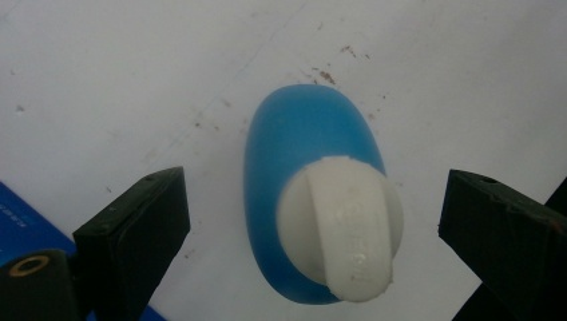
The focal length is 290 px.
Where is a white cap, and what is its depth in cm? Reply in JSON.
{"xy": [338, 206], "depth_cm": 6.6}
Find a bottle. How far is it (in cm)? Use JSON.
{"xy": [325, 220], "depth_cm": 6.5}
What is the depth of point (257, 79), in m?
0.26
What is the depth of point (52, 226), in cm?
24.1
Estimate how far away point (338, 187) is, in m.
0.07
